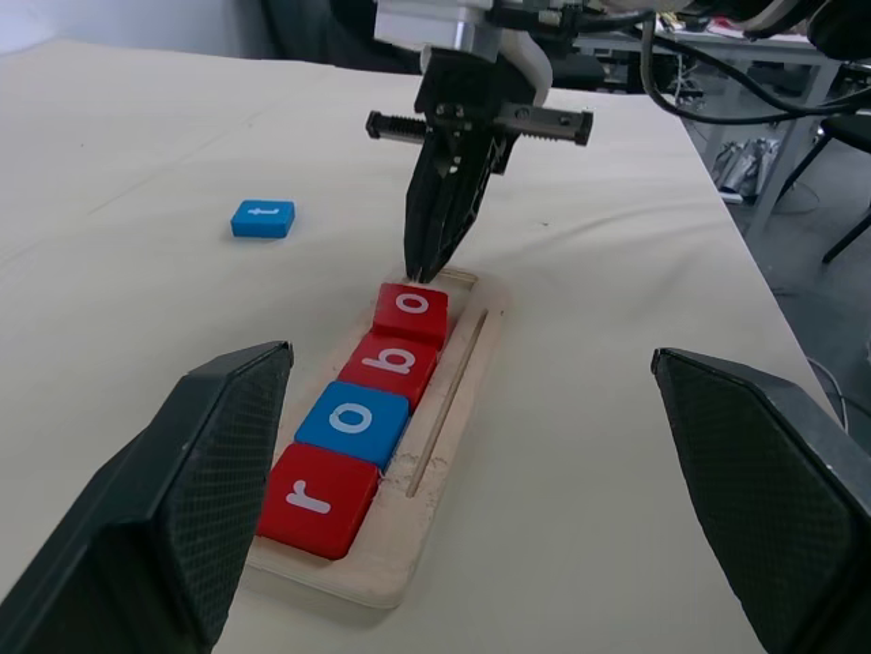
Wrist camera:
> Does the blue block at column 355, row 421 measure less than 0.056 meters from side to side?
yes
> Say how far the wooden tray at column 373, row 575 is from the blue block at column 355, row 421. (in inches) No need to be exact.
2
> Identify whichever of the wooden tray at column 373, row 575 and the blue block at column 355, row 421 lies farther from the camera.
blue block
